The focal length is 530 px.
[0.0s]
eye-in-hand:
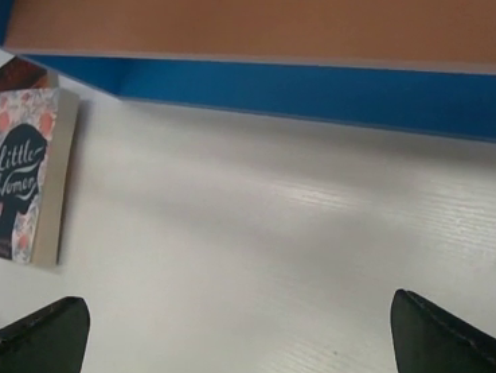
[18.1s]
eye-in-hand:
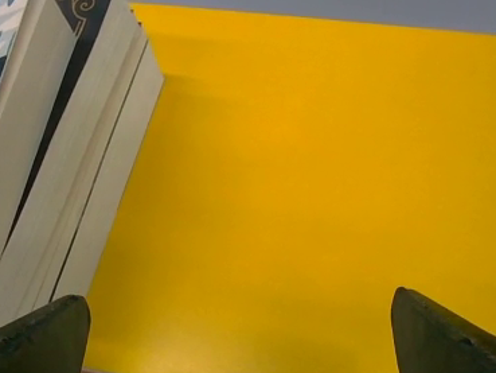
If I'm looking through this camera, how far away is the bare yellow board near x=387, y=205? 23.6 centimetres.
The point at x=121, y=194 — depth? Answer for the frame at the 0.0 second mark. 56.0 centimetres.
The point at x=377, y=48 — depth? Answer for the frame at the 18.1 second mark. 28.2 centimetres.
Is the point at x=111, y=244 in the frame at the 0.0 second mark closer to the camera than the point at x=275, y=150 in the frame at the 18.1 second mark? No.
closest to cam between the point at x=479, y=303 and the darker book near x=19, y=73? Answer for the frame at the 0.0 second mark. The point at x=479, y=303.
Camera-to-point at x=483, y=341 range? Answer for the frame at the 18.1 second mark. 9.8 centimetres.
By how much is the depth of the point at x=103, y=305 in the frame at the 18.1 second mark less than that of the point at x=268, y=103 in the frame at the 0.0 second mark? 24.0 centimetres.
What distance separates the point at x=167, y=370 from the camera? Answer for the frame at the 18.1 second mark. 21.1 centimetres.
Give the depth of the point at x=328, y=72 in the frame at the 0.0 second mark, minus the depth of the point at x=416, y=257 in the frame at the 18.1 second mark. 21.5 centimetres.
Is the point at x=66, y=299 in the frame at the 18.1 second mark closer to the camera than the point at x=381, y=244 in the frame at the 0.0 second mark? Yes.
